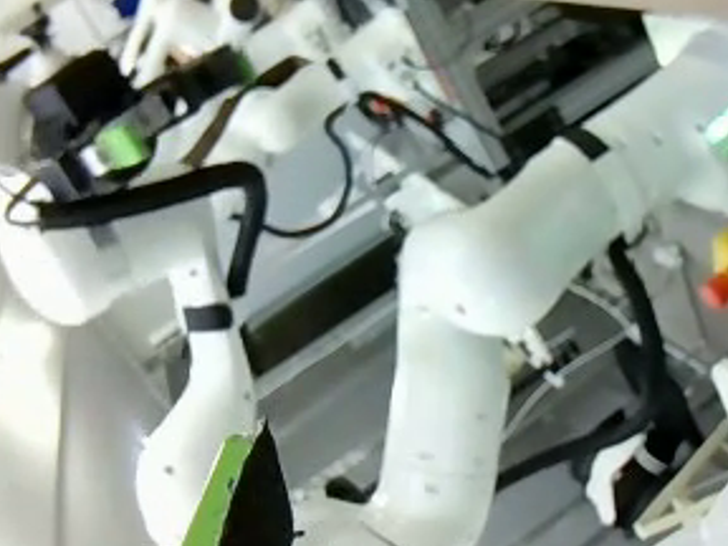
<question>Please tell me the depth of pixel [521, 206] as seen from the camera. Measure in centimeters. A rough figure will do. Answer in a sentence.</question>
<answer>Pixel [521, 206] lies at roughly 82 cm from the camera.</answer>
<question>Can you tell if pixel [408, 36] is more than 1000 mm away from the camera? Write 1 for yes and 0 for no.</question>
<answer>1</answer>
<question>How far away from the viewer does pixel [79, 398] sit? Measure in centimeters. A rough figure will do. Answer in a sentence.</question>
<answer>The distance from the camera to pixel [79, 398] is 469 cm.</answer>
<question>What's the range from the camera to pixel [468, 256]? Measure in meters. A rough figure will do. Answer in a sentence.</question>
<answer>The range from the camera to pixel [468, 256] is 0.80 m.</answer>
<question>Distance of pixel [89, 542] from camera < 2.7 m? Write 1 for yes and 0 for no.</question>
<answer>0</answer>
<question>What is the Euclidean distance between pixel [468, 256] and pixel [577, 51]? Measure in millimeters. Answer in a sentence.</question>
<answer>The direct distance between pixel [468, 256] and pixel [577, 51] works out to 1637 mm.</answer>
